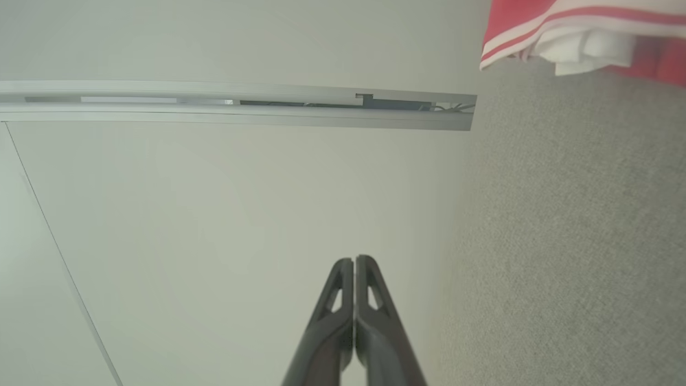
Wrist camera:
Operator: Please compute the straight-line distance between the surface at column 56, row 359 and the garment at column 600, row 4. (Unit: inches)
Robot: About 56.0 in.
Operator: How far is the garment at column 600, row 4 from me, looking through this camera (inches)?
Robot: It's 5.1 in away.
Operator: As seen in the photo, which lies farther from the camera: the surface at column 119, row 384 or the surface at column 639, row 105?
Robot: The surface at column 119, row 384, I'd say.
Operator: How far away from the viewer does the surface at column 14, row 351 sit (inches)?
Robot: 38.4 in or so.
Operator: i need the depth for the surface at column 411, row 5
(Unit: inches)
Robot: I'd estimate 24.9 in.
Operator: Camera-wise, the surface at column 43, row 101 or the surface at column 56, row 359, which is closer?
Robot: The surface at column 43, row 101.
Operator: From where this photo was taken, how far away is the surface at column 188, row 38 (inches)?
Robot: I'd say 26.3 in.
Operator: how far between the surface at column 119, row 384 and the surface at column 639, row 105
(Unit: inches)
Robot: My estimate is 54.7 in.
